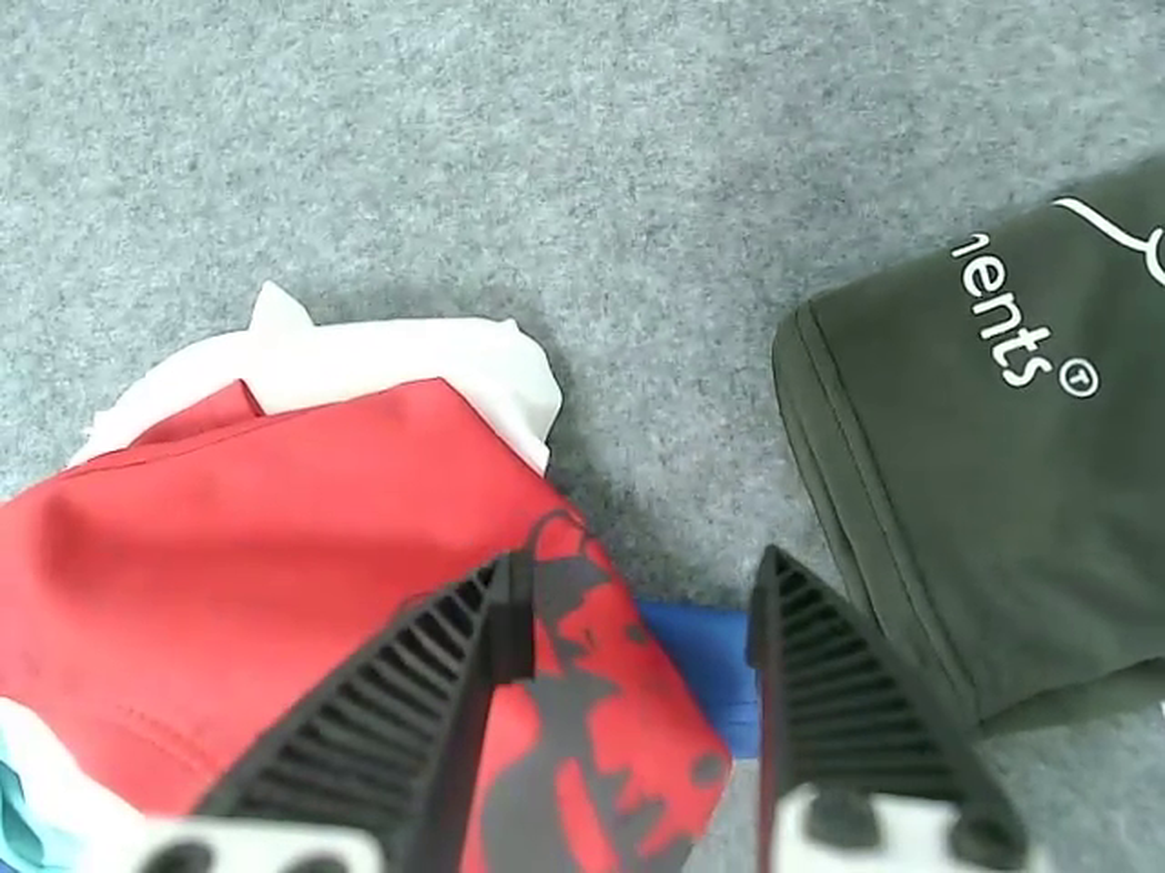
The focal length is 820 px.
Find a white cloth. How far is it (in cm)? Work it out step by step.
Pixel: (297, 364)
Edge pixels: (146, 373), (553, 379)
Span in the image = √((553 − 146)² + (379 − 373)²) = 407 px
Actual span ≈ 13.5 cm
Distance from the camera = focal length × actual span / span in the image = 820 × 13.5 / 407 = 27.2 cm
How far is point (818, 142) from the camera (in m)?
0.300
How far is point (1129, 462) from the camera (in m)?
0.260
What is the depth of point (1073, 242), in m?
0.266
